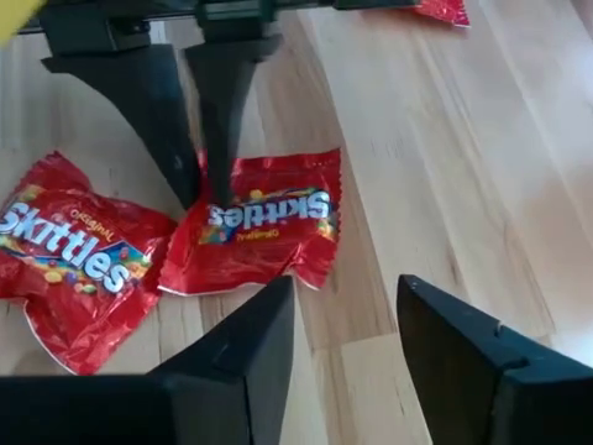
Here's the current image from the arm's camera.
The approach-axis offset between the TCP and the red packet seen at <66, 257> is 4cm.
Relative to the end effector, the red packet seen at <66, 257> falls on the left.
